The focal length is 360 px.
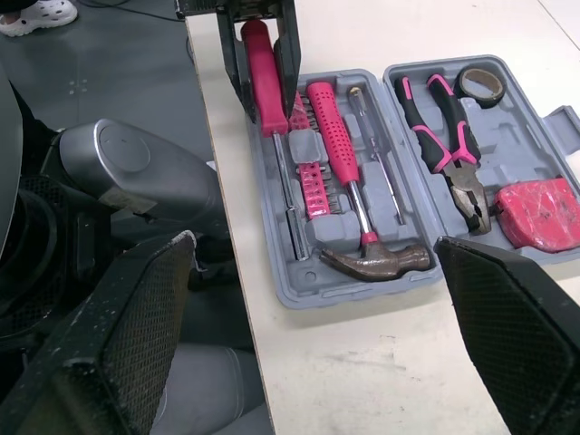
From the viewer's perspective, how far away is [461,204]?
264mm

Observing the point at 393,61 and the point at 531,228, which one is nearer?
the point at 531,228

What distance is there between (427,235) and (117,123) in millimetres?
320

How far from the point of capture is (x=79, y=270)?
0.264 m

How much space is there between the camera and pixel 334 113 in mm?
294

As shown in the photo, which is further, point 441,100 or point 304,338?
point 441,100

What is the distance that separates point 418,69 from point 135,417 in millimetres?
340

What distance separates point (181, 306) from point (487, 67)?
35.7cm

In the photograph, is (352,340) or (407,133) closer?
(352,340)

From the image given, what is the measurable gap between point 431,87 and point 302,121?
0.419ft

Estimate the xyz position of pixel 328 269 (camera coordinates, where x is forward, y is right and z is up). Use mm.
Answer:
(255, 27, -35)

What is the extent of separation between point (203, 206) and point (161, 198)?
0.069m

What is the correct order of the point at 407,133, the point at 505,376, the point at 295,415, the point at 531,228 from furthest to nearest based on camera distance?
the point at 407,133
the point at 531,228
the point at 295,415
the point at 505,376

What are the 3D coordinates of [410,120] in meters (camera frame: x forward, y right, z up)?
(0.295, 0.100, 0.084)

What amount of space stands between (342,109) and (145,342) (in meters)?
0.279

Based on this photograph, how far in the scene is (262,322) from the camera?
24.3cm

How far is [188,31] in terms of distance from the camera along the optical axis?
357 millimetres

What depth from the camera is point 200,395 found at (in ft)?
1.049

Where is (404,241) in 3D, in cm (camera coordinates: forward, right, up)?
(25.9, 8.3, -1.5)

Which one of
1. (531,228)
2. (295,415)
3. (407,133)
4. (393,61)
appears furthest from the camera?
(393,61)

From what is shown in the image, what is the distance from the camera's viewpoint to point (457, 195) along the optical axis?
0.875ft

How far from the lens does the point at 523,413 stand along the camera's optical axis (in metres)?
0.066

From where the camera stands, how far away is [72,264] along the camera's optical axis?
264 mm
